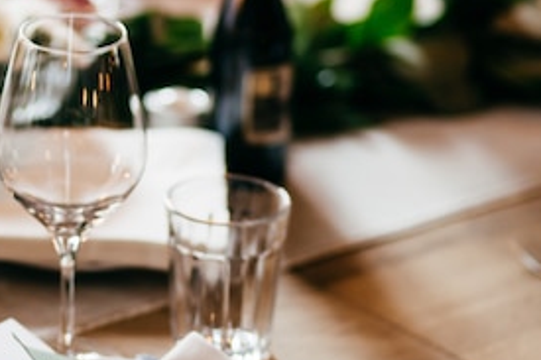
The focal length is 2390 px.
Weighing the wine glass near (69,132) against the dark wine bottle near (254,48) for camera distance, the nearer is the wine glass.
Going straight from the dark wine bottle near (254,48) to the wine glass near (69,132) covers 352 mm.
